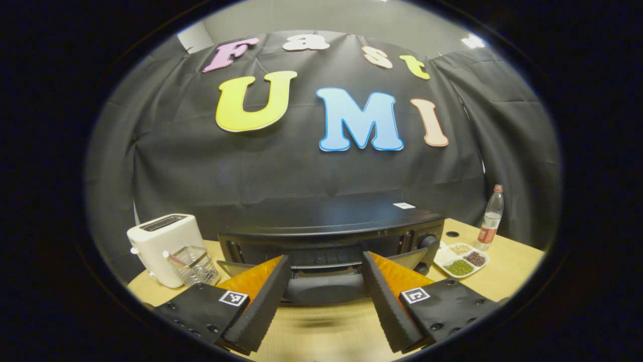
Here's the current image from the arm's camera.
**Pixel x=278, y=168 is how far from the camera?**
54.2 cm

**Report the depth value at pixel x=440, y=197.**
60.7 cm

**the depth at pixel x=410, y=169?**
60.1 cm

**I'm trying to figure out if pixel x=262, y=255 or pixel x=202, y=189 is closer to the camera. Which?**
pixel x=262, y=255

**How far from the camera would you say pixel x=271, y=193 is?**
53.9 cm

